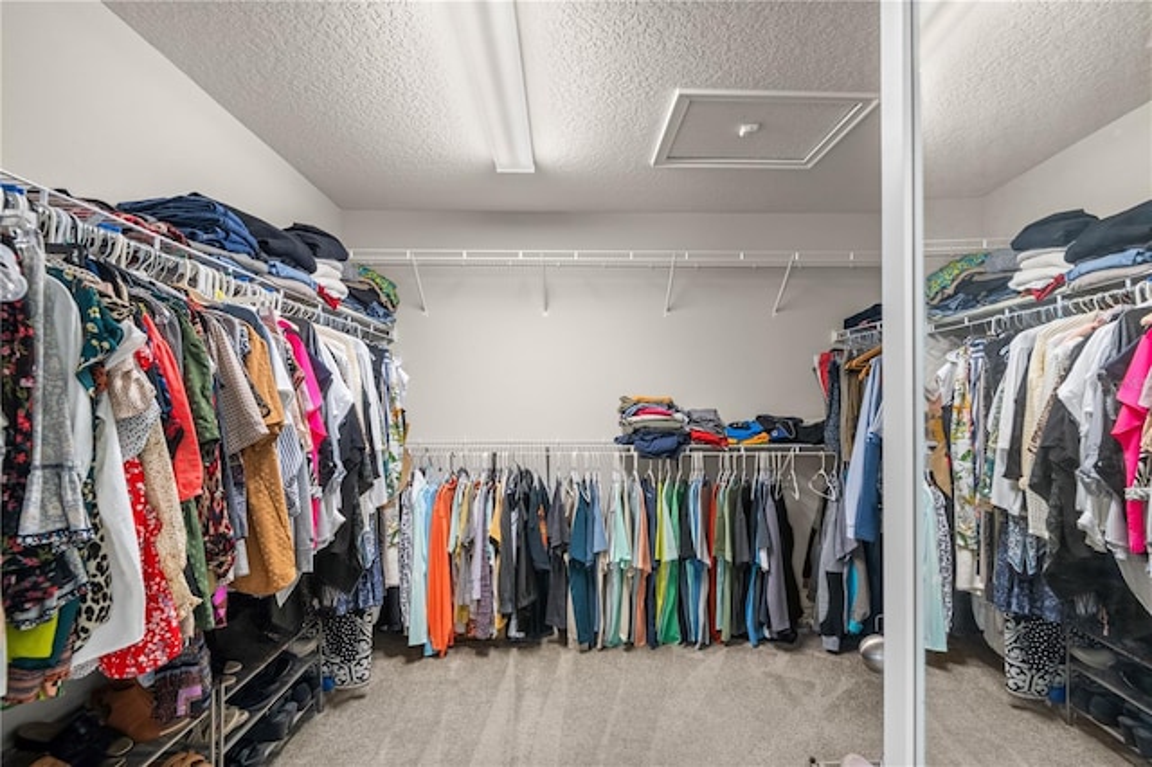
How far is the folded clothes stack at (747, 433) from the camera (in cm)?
299.8
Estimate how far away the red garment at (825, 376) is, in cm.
308.0
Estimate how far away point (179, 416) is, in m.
1.088
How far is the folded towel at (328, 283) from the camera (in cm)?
224.2
